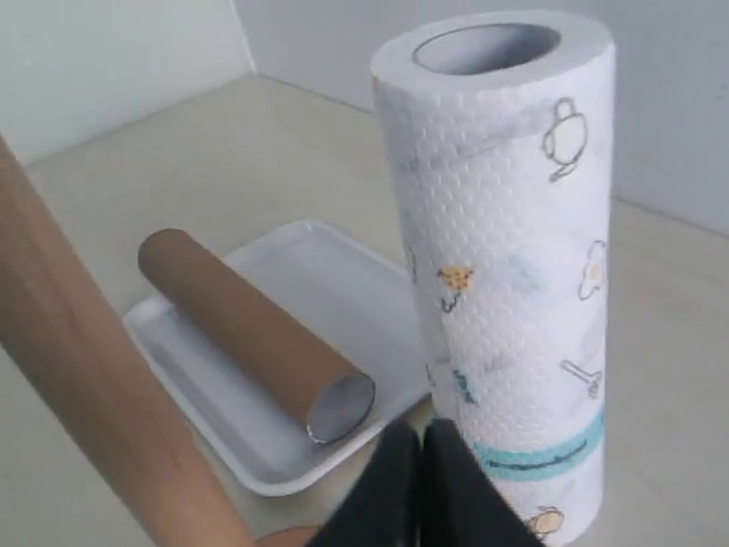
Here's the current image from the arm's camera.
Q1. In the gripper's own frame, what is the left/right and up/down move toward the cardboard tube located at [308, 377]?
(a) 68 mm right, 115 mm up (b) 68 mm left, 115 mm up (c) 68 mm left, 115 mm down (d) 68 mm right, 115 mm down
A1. (c)

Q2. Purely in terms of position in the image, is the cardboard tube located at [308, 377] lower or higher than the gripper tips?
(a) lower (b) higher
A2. (b)

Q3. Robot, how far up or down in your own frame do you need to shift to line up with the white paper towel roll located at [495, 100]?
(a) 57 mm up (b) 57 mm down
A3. (a)

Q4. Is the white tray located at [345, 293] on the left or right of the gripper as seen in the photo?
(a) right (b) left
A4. (b)

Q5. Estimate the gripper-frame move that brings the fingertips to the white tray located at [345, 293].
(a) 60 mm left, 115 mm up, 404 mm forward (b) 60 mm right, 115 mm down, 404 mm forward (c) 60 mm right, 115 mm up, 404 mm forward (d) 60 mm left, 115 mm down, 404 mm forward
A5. (d)

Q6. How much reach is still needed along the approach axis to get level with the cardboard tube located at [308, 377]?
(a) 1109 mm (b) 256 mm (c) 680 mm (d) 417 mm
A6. (b)

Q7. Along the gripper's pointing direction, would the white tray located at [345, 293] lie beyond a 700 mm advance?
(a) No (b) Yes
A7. (a)

